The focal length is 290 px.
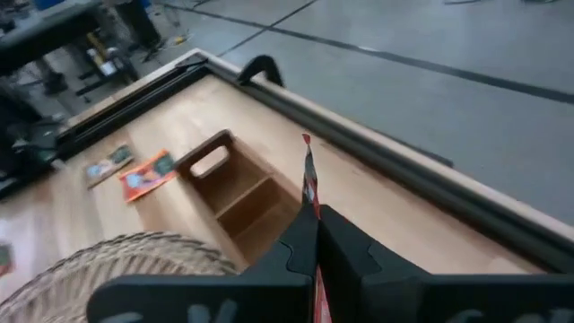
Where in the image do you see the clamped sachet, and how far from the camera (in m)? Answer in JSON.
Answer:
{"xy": [310, 183], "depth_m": 0.110}

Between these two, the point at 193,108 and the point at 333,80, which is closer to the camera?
the point at 193,108

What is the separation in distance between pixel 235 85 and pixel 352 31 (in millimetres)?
2297

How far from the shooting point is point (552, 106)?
1343 millimetres

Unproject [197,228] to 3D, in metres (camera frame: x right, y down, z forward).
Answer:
(-0.097, 0.069, 0.312)

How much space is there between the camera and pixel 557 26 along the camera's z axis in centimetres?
172.1

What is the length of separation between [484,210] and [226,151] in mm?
246

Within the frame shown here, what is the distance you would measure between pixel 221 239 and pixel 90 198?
0.280 m

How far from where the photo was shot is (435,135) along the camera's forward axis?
1420mm

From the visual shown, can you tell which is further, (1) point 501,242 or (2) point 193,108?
(2) point 193,108

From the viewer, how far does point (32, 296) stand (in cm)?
30.5

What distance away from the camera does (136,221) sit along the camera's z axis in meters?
0.347

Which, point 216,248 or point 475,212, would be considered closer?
point 475,212

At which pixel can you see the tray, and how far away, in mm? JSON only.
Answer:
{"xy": [228, 183], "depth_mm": 331}

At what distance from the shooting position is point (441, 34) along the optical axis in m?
2.036

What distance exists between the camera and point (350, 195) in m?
0.286

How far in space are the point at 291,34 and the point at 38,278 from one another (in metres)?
2.845

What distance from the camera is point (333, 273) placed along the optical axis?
0.261 feet

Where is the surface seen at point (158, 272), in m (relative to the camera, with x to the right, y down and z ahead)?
(-0.127, 0.106, 0.283)
